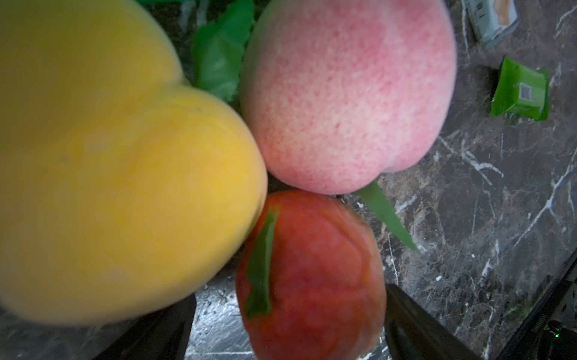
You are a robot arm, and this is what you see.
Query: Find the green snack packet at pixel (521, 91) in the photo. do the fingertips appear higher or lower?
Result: The fingertips are lower in the photo.
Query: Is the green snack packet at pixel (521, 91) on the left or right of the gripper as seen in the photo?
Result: Easy: right.
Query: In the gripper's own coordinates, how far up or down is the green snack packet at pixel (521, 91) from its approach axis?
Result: The gripper should go 7.1 cm up.
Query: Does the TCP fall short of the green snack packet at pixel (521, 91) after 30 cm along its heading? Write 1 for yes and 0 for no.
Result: 0
